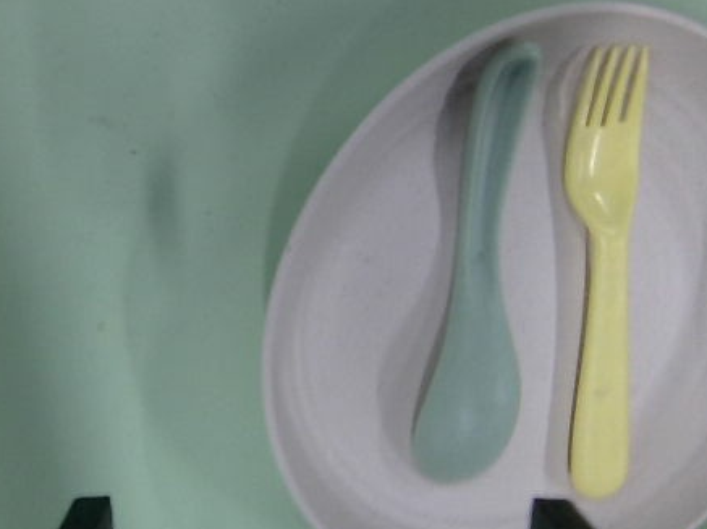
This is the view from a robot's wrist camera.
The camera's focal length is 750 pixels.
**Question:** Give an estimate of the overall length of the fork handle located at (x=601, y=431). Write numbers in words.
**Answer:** Ten centimetres.

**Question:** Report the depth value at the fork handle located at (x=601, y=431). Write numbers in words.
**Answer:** Twenty-seven centimetres.

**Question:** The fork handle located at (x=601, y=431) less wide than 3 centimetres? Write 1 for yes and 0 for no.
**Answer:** 1

